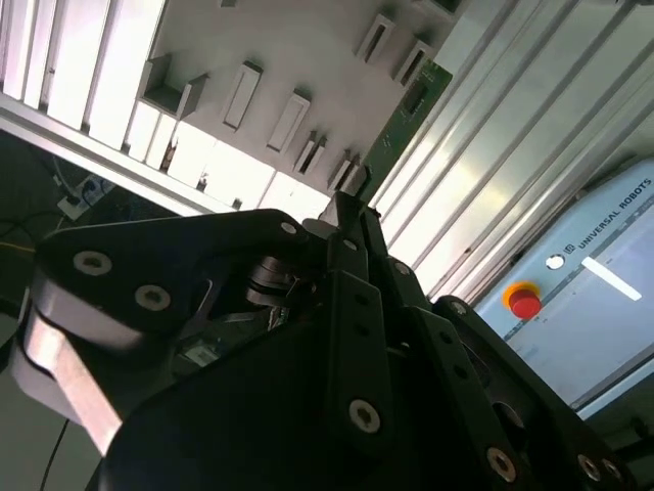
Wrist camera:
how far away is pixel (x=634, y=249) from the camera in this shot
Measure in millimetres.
386 mm
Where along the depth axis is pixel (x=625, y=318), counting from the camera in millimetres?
434 mm
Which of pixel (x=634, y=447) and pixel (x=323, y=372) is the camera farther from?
pixel (x=634, y=447)
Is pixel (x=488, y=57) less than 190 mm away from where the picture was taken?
no
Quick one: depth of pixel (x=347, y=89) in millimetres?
344 mm
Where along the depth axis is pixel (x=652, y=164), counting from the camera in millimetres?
341 mm
